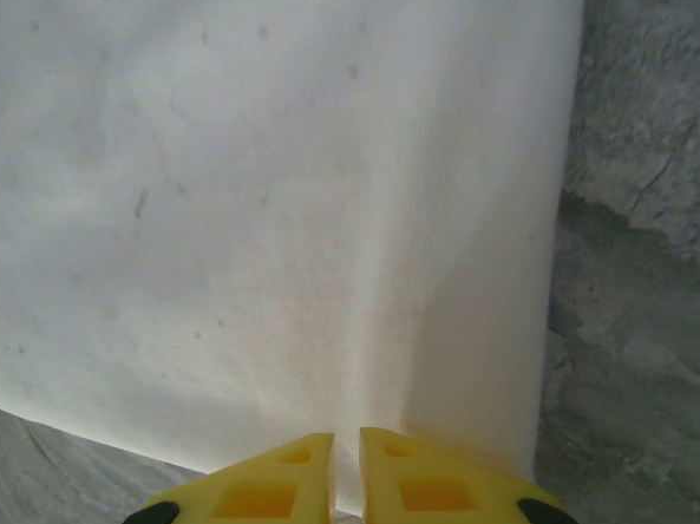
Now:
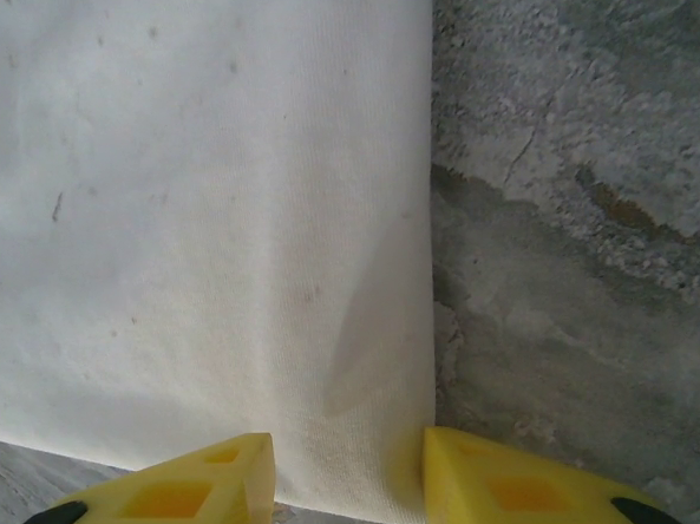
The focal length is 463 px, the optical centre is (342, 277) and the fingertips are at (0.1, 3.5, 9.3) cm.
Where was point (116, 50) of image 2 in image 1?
[220, 49]
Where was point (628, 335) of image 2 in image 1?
out of view
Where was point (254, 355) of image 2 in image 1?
[349, 366]
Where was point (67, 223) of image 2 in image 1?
[152, 220]
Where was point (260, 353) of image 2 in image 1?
[356, 364]
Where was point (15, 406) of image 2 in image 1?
[87, 399]
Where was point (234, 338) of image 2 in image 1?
[329, 347]
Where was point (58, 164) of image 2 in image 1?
[144, 163]
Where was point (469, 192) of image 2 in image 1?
[589, 218]
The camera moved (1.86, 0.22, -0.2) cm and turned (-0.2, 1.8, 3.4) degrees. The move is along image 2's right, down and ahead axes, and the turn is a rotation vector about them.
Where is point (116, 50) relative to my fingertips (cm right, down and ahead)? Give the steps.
In image 1: (220, 49)
Lens distortion: small
Without the rotation = (220, 49) rotated by (0.2, -1.8, -3.4) degrees = (191, 53)
Shift in x = 191 − 116 = 75 px
Pixels from centre = 191 − 342 = -151 px
Depth = (focal length × move right − pixels from centre × move ahead) ÷ shift = (463 × 1.86 − (-151) × (-0.2)) ÷ 75 = (861.18 − 30.2) ÷ 75 = 830.98 ÷ 75 = 11.1 cm
Right of the camera = (x − centre x) × depth ÷ focal length = (116 − 342) × 11.1 ÷ 463 = -5.4 cm
Down from the camera = (y − centre y) × depth ÷ focal length = (50 − 277) × 11.1 ÷ 463 = -5.4 cm
From the fingertips = (right, down, depth) − fingertips = (-5.4, -5.4, 11.1) − (0.1, 3.5, 9.3) = (-5.5, -8.9, 1.8) cm
Between the fingers? no
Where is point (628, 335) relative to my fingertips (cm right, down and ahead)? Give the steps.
In image 1: out of view, so can't triangulate
Depth ≈ 8.0 cm
Right of the camera = (x − centre x) × depth ÷ focal length = (628 − 342) × 8.0 ÷ 463 = 4.9 cm
Down from the camera = (y − centre y) × depth ÷ focal length = (335 − 277) × 8.0 ÷ 463 = 1.0 cm
From the fingertips = (right, down, depth) − fingertips = (4.9, 1.0, 8.0) − (0.1, 3.5, 9.3) = (4.8, -2.5, -1.3) cm
Between the fingers? no
